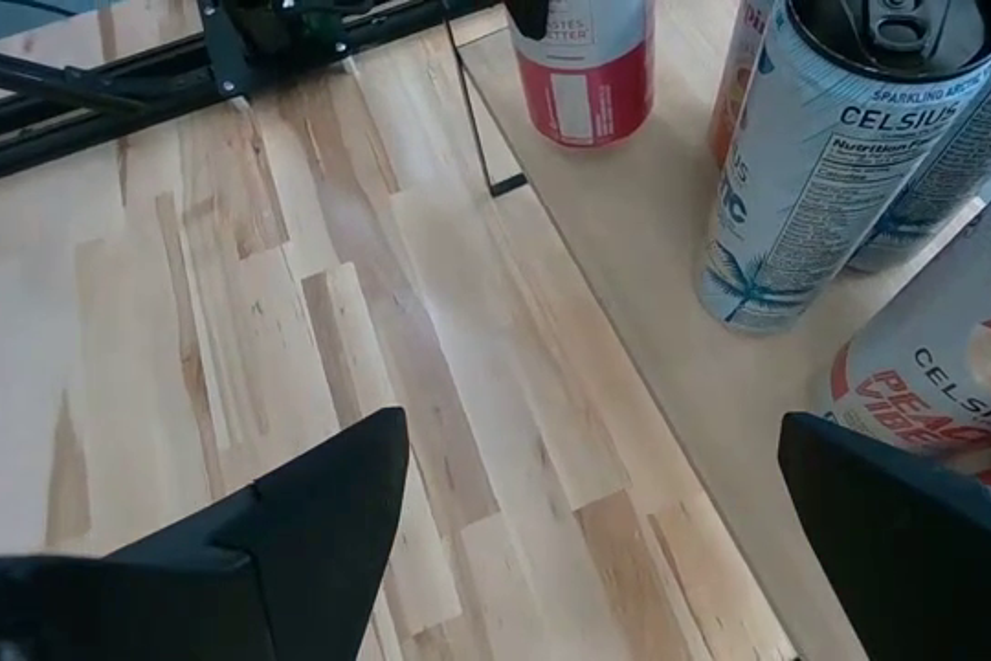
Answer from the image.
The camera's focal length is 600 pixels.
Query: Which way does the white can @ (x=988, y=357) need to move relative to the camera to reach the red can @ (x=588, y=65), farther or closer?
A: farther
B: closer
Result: A
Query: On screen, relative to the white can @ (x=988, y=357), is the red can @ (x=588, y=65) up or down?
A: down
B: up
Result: B
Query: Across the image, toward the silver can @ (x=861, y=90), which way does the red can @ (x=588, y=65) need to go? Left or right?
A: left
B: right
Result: B
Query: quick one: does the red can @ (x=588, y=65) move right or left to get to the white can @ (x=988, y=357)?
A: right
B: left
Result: A
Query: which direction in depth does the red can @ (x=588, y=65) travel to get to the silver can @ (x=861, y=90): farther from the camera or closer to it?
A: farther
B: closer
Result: B
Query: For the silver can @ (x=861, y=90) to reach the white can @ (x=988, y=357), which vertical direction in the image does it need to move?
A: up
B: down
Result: B
